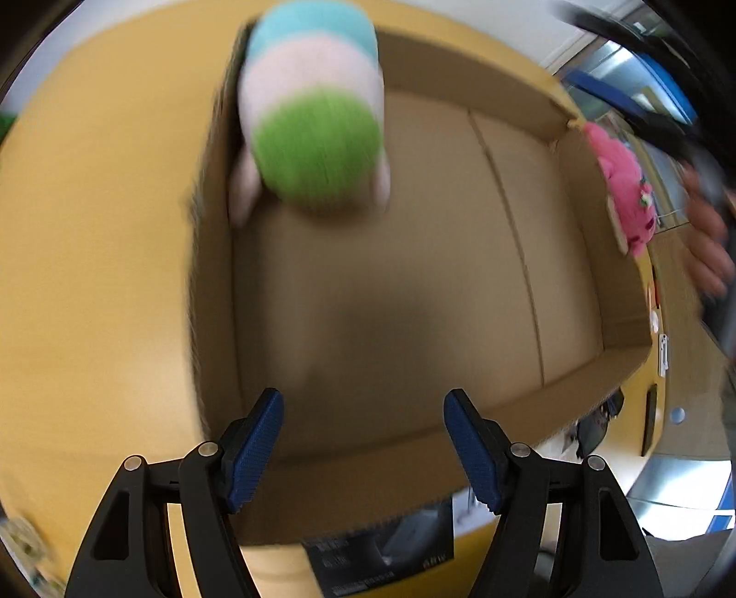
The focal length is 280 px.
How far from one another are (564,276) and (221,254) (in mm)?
325

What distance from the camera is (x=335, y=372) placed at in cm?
17.4

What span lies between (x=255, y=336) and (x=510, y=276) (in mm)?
214

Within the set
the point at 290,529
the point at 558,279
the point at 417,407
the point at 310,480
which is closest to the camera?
the point at 290,529

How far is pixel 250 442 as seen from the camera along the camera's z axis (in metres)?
0.079

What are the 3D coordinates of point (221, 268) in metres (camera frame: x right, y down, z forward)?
(-0.082, -0.024, 0.140)

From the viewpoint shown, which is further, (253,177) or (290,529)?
(253,177)

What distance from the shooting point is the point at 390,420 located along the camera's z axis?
18.0 centimetres

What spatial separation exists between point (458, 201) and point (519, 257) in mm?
80

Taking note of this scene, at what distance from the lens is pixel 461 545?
0.610ft

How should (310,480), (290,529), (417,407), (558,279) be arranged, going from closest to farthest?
1. (290,529)
2. (310,480)
3. (417,407)
4. (558,279)

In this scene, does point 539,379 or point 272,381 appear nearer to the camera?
point 272,381

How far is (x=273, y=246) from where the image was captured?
17.2 centimetres

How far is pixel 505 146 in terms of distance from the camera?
0.260 meters

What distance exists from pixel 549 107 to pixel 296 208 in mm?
338

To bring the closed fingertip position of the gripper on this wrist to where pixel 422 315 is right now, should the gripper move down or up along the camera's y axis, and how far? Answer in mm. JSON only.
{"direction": "up", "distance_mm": 32}

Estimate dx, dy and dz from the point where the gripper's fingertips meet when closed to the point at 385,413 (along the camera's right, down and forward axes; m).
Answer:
(0.011, 0.033, 0.049)

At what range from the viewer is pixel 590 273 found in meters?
0.283

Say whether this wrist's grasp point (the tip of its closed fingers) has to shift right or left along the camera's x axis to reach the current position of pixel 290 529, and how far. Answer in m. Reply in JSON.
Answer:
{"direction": "left", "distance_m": 0.034}

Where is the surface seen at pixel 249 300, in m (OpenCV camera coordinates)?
(-0.074, -0.007, 0.163)

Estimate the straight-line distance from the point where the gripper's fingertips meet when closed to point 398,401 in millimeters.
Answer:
62

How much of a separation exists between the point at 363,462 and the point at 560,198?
1.211 ft

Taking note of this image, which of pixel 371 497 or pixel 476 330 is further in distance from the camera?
pixel 476 330

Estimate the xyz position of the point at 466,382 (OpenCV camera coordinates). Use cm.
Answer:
(7.3, 5.3, 20.1)

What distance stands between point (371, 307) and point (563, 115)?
36.5cm

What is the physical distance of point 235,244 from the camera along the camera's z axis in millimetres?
164

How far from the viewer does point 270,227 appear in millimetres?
173
